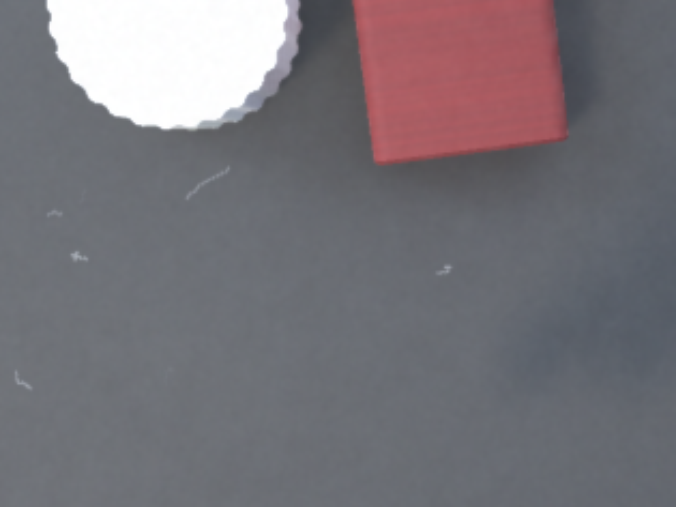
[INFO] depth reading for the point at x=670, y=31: 20 cm
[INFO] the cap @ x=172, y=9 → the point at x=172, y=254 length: 5 cm
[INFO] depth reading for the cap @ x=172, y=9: 18 cm
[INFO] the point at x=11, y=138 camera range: 21 cm
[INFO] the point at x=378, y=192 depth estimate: 20 cm
